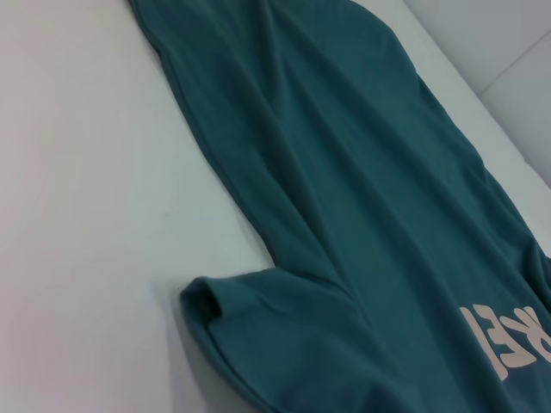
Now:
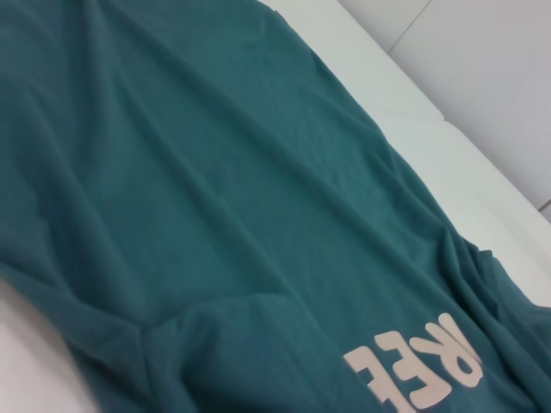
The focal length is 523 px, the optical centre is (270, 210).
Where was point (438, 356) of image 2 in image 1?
[525, 334]
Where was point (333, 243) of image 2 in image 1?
[439, 226]
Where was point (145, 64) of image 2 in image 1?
[297, 55]
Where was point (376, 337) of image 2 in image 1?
[474, 305]
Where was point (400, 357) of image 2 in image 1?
[493, 326]
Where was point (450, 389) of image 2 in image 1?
[534, 359]
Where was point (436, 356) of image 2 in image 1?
[523, 334]
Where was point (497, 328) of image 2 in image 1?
out of view
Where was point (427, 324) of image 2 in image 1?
[515, 309]
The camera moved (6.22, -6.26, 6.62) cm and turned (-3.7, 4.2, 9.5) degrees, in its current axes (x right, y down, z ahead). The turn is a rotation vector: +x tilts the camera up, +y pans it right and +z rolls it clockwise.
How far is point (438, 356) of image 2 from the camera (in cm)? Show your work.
Match in image 1: (525, 334)
Lens distortion: small
Corrected for the turn = (525, 334) rotated by (3.7, -4.2, -9.5) degrees = (490, 257)
Parallax in y = 257 − 356 = -99 px
Pixels from centre = 257 − 210 = 47 px
Depth = (focal length × move down − pixels from centre × move ahead) / parallax = (523 × (-6.26) − 47 × 6.62) / (-99) = (-3273.98 − 311.14) / (-99) = -3585.12 / (-99) = 36.2 cm
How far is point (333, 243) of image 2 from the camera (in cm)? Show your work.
Match in image 1: (439, 226)
Lens distortion: small
Corrected for the turn = (439, 226) rotated by (3.7, -4.2, -9.5) degrees = (396, 168)
Parallax in y = 168 − 243 = -75 px
Pixels from centre = 168 − 210 = -42 px
Depth = (focal length × move down − pixels from centre × move ahead) / parallax = (523 × (-6.26) − (-42) × 6.62) / (-75) = (-3273.98 − (-278.04)) / (-75) = -2995.94 / (-75) = 39.9 cm
